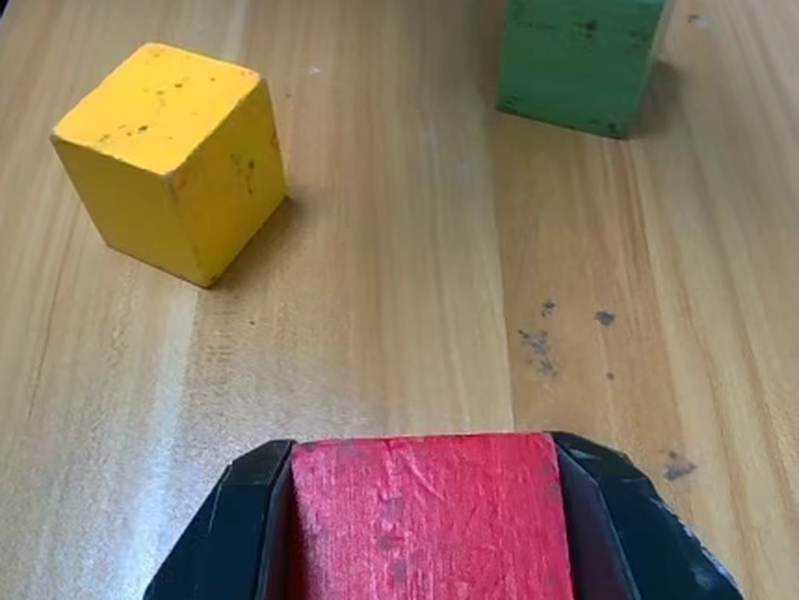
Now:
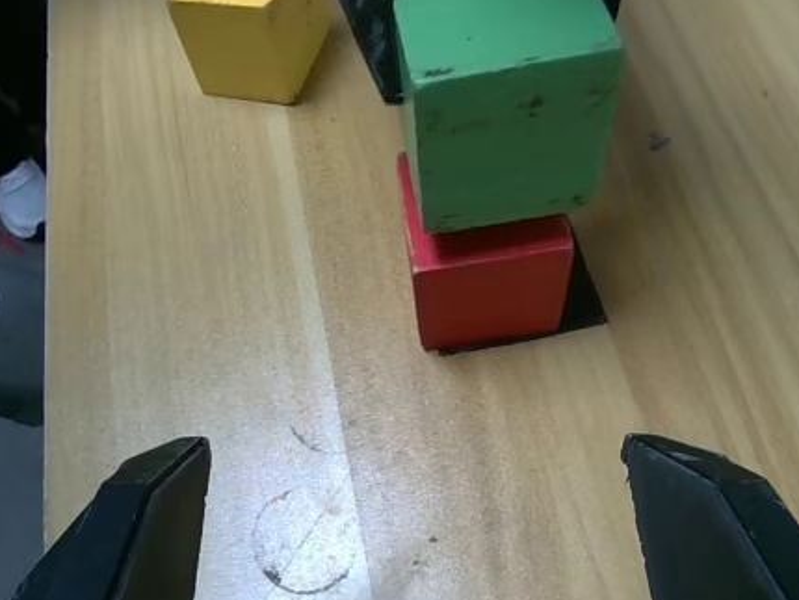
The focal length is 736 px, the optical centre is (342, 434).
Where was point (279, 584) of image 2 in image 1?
out of view
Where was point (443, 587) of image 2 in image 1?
out of view
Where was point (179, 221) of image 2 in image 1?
[9, 422]
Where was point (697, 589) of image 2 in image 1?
on the gripper
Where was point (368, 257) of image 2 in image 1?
hidden
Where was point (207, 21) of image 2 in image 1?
[100, 170]
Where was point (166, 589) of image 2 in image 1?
on the gripper
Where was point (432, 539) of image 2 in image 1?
out of view
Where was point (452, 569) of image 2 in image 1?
out of view
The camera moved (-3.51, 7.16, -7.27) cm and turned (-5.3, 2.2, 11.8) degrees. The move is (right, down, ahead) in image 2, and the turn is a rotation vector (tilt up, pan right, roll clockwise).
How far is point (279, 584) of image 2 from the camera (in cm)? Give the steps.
Same point in image 1: out of view, so can't triangulate
Depth by eye ≈ 19.6 cm
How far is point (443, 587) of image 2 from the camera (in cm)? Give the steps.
Same point in image 1: out of view, so can't triangulate
Depth by eye ≈ 18.8 cm
